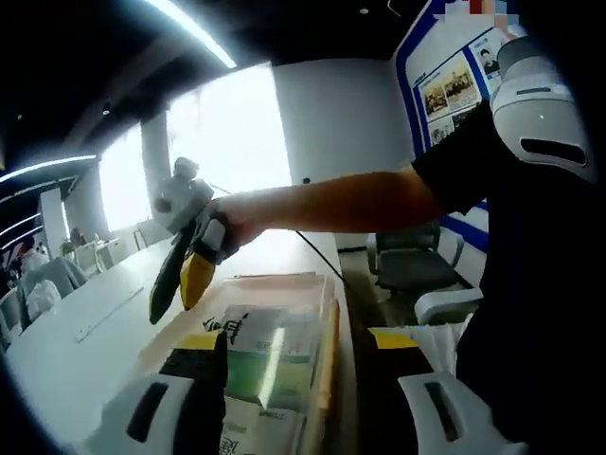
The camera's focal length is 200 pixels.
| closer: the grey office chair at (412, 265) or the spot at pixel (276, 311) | The spot at pixel (276, 311) |
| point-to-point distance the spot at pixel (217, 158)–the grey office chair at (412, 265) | 2.49m |
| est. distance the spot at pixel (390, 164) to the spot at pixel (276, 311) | 2.36m |
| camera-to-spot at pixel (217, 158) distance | 2.32m |
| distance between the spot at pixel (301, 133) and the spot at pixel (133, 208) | 3.18m |
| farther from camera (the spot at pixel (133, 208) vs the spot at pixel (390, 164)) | The spot at pixel (133, 208) |
